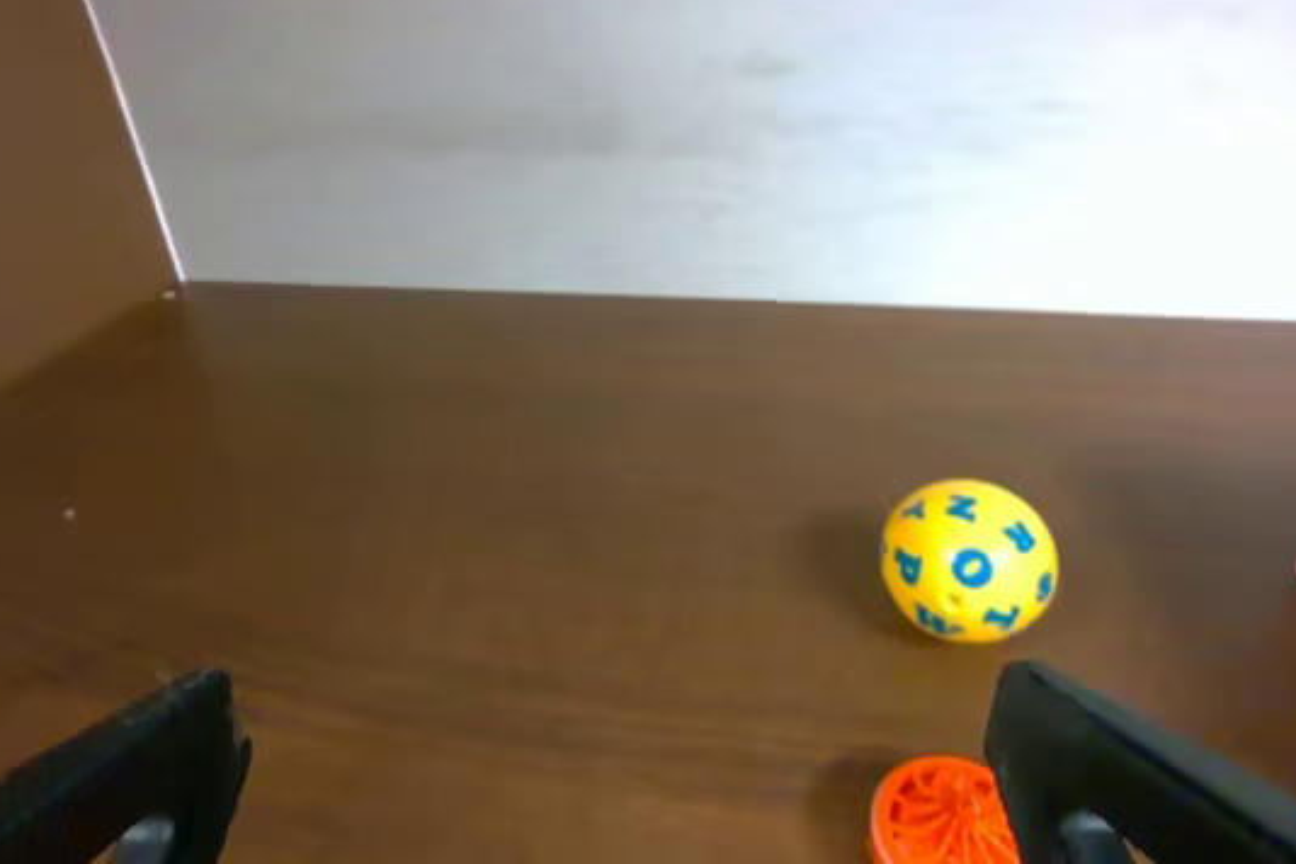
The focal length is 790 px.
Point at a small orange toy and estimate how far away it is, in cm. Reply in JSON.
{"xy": [938, 814], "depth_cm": 23.5}
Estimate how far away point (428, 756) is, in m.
0.291
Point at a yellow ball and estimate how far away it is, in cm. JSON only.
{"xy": [969, 556], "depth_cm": 28.7}
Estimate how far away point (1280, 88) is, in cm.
48.5
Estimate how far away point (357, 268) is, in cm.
67.6
